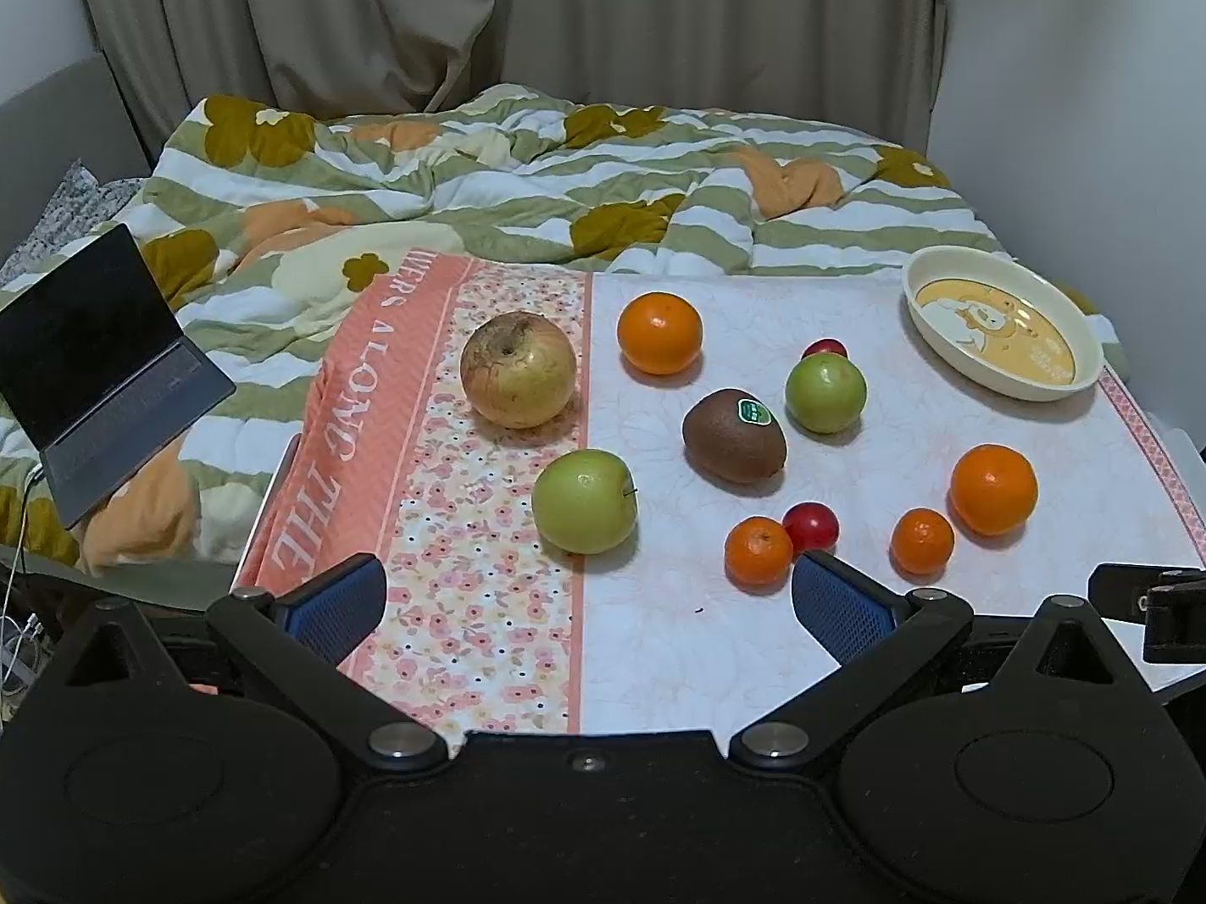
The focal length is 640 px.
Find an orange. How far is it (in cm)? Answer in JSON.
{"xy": [992, 490], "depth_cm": 31.7}
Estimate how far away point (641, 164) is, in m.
1.100
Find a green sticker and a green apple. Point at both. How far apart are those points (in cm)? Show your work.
Green sticker: pixel (751, 410), depth ~ 35.8 cm
Green apple: pixel (586, 490), depth ~ 31.4 cm
Offset across the image ~ 10.2 cm
Depth offset = 35.8 - 31.4 = 4.4 cm
Distance = sqrt(offset across the image**2 + depth offset**2) = sqrt(10.2**2 + 4.4**2) = 11.1 cm
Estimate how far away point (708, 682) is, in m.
0.284
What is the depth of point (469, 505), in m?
0.362
